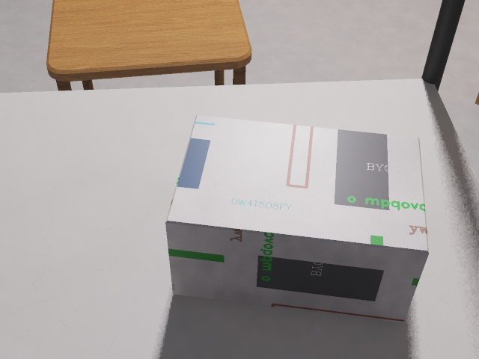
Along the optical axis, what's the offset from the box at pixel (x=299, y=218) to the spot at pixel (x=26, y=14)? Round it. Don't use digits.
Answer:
two hundred three centimetres
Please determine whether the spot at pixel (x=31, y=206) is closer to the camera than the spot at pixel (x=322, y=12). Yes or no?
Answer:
yes
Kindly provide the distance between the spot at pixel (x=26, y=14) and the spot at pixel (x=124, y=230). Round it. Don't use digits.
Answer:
two hundred seventeen centimetres
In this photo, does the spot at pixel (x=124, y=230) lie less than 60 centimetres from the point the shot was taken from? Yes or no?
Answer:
yes
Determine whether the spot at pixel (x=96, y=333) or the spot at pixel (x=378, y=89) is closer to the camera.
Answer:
the spot at pixel (x=96, y=333)
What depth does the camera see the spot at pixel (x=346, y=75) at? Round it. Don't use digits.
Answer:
two hundred ten centimetres
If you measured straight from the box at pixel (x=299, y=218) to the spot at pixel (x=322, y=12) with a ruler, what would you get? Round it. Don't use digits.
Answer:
two hundred eighteen centimetres
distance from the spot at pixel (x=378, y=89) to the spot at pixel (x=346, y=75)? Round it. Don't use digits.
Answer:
one hundred sixty-eight centimetres
